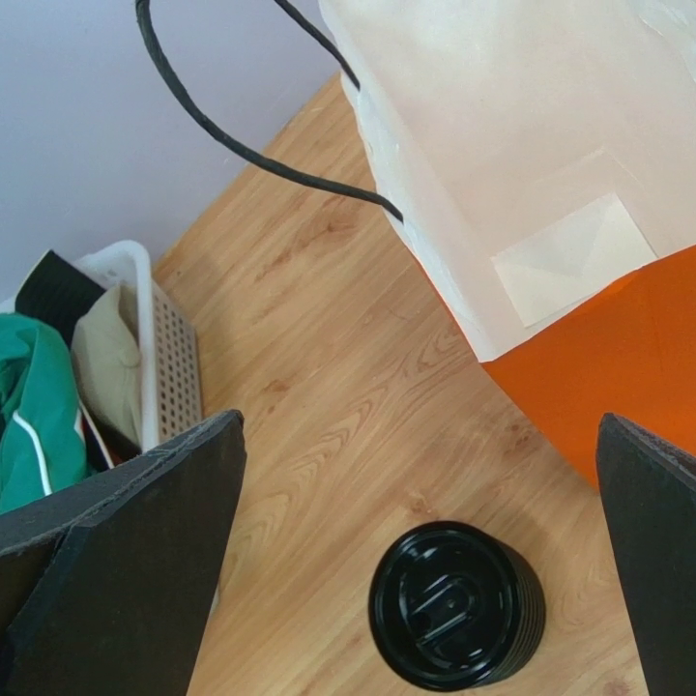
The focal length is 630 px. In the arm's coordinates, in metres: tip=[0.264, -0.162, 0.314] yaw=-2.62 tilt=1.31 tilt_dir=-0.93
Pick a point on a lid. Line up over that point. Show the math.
Lid: pixel (446, 617)
Going straight down, the gripper lands at: (614, 557)
Offset right in the picture ≈ -0.088 m
Offset up in the picture ≈ -0.036 m
Picture right, in the arm's axes = (cos(yaw), sin(yaw)) = (cos(-2.62), sin(-2.62)) = (-0.867, -0.498)
Picture up, in the arm's axes = (-sin(yaw), cos(yaw)) = (0.498, -0.867)
Move = offset right × picture right + offset up × picture up = -0.088 × (-0.867, -0.498) + (-0.036) × (0.498, -0.867) = (0.058, 0.075) m
Target = tip + move = (0.264, -0.162) + (0.058, 0.075) = (0.322, -0.087) m
Distance to move = √(0.058² + 0.075²) = 0.095 m
Lined up to begin with (within 0.02 m)? 0.095 ≥ 0.02, so no
